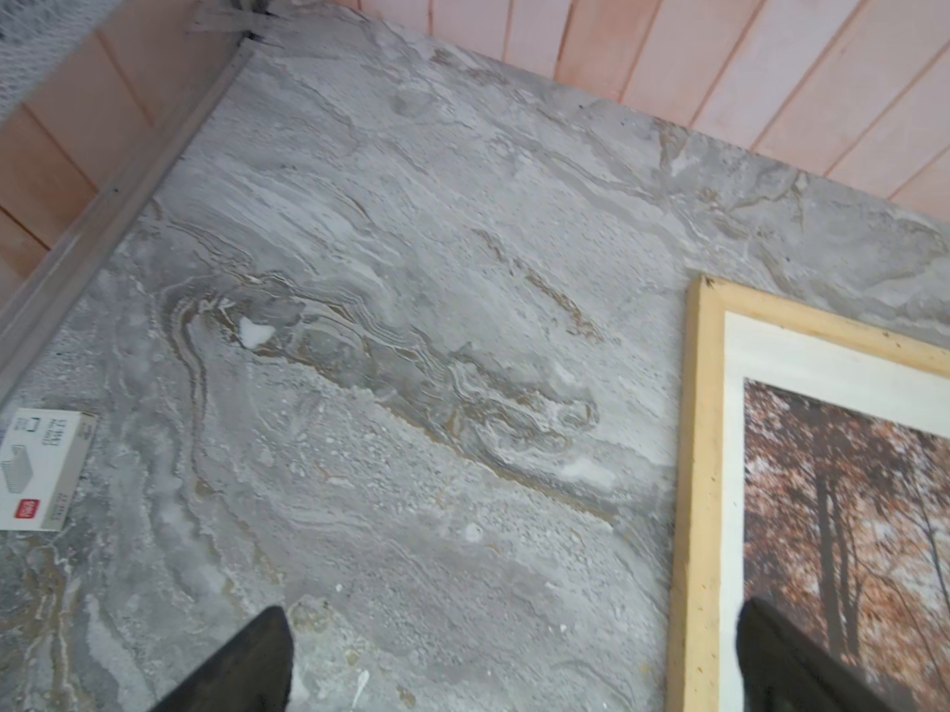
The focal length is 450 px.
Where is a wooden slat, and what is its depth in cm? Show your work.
Position in the image: (595, 63)
Edge pixels: (573, 3), (648, 30)
Apparent size = √((648 - 573)² + (30 - 3)²) = 80 px
Real size ≈ 6.5 cm
Distance from the camera = focal length · real size / apparent size = 450 · 6.5 / 80 = 36.6 cm
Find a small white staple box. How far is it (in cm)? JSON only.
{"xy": [27, 493], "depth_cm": 22.2}
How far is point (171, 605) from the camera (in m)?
0.229
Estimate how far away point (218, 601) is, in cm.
23.3
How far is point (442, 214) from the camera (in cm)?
34.3
